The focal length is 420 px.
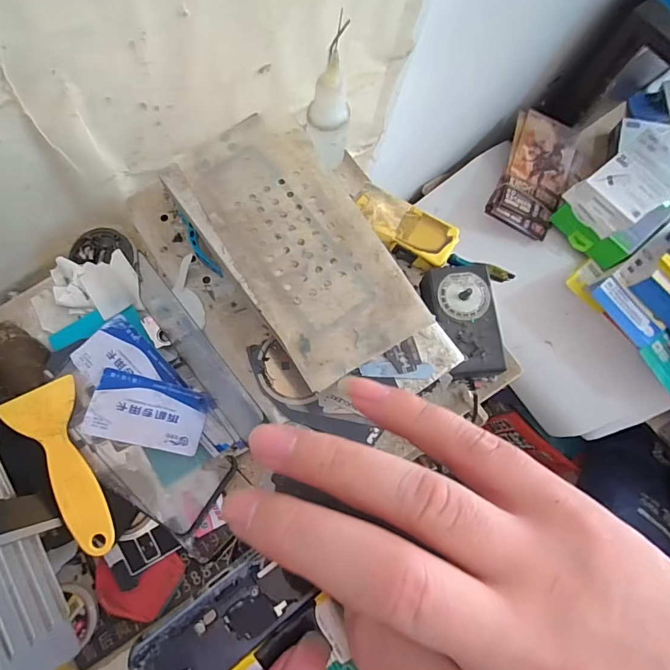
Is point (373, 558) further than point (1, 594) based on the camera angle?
No

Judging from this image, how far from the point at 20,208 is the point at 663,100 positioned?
4.034ft

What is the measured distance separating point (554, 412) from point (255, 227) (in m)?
0.862

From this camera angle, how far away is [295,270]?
0.243m

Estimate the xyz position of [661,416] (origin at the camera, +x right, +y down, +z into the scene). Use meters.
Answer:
(0.580, 0.153, 0.841)

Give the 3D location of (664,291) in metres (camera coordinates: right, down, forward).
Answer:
(0.522, -0.066, 0.763)

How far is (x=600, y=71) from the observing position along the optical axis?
83.0cm

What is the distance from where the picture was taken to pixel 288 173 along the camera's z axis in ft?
0.850

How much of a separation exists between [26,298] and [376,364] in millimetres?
318

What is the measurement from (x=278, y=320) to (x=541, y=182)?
80.8 cm

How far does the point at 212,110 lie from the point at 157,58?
7.8 centimetres

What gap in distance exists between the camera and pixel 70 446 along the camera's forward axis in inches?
11.46

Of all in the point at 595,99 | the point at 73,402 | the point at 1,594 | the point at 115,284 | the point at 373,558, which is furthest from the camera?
the point at 595,99

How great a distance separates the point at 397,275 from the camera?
24.8 centimetres

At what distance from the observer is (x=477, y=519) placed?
0.117 m

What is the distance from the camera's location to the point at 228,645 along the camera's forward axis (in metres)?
0.135

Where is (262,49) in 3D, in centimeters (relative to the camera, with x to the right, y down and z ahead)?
(-7.0, -26.0, 39.6)

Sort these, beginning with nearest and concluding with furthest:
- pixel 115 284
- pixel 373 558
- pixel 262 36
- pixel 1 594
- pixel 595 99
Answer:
pixel 373 558 < pixel 1 594 < pixel 115 284 < pixel 262 36 < pixel 595 99

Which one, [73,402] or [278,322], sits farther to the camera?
[73,402]

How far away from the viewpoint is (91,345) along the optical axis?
31.2 centimetres

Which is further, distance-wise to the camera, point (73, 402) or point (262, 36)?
point (262, 36)

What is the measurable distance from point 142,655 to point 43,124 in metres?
0.372

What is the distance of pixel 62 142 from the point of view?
0.334m
